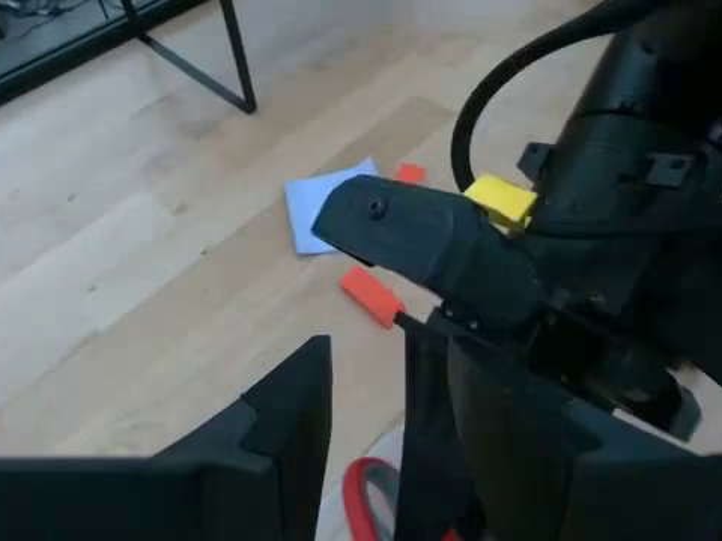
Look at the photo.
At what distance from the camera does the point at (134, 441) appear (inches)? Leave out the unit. 11.4
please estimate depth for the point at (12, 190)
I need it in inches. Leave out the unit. 16.1
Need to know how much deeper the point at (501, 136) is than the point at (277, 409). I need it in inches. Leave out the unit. 14.3
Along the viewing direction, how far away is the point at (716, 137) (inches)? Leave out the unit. 5.7
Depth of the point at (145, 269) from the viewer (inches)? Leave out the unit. 14.2
